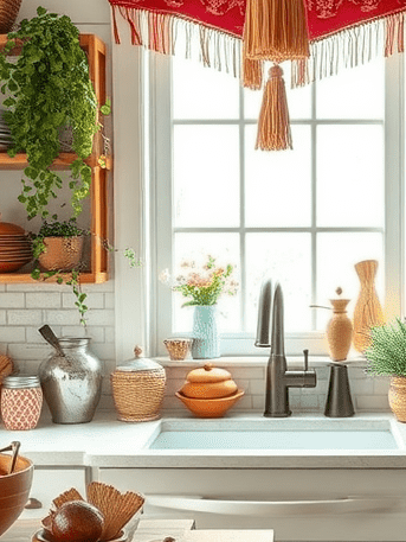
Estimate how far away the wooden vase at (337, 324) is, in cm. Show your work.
Edge pixels: (339, 287), (339, 362)
Actual span ≈ 24.8 cm
Span in the image = 362 - 287 = 75 px
Focal length ≈ 1080 px
Distance = focal length · actual span / span in the image = 1080 · 24.8 / 75 = 357.1 cm
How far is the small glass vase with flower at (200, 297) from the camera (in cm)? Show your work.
Edge pixels: (208, 255), (208, 358)
Actual span ≈ 34.7 cm
Span in the image = 358 - 255 = 103 px
Distance = focal length · actual span / span in the image = 1080 · 34.7 / 103 = 363.8 cm
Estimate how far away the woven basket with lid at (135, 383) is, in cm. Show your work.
Edge pixels: (137, 345), (137, 421)
Actual span ≈ 24.3 cm
Span in the image = 421 - 345 = 76 px
Distance = focal length · actual span / span in the image = 1080 · 24.3 / 76 = 345.3 cm
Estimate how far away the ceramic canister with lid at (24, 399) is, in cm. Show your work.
Edge pixels: (20, 375), (20, 430)
Actual span ≈ 17.1 cm
Span in the image = 430 - 375 = 55 px
Distance = focal length · actual span / span in the image = 1080 · 17.1 / 55 = 335.8 cm
